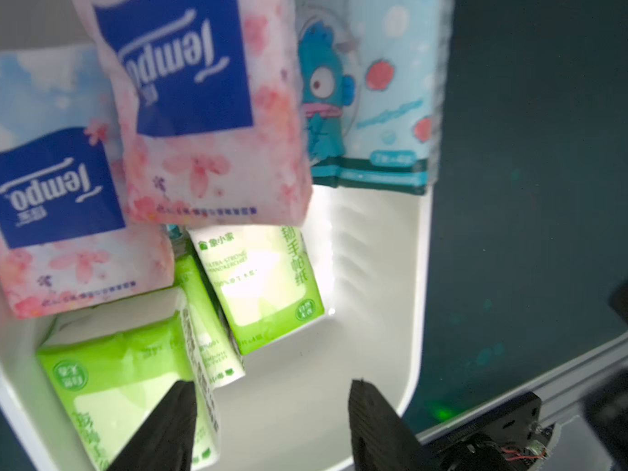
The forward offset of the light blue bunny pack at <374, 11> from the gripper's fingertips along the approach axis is 34 mm.
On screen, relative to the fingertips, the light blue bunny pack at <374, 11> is higher.
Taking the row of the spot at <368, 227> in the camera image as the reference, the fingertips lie below it.
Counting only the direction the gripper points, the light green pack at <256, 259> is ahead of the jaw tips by 55 mm.
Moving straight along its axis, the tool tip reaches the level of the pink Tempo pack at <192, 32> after 11 mm.
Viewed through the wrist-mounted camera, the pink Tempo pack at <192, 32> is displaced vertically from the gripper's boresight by 93 mm up.
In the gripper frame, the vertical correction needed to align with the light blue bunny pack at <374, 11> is 100 mm up.
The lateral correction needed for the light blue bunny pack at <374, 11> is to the right.
